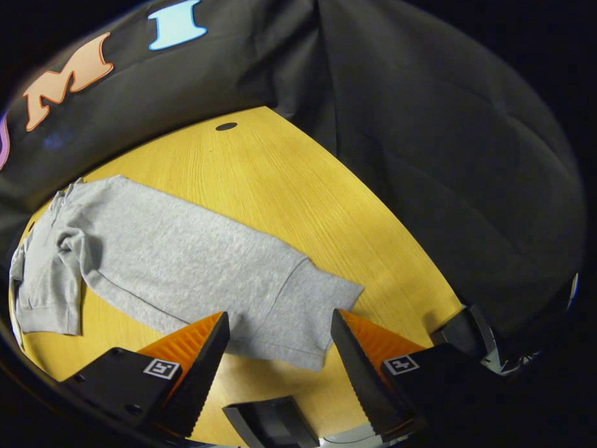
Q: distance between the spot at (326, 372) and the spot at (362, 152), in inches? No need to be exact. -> approximately 28 in
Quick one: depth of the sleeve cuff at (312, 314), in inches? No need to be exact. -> approximately 6 in
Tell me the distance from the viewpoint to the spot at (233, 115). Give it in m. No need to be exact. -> approximately 0.50 m
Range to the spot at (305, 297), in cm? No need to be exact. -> approximately 17 cm
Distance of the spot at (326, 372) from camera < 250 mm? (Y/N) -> Y
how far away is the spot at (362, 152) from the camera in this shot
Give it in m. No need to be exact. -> approximately 0.66 m
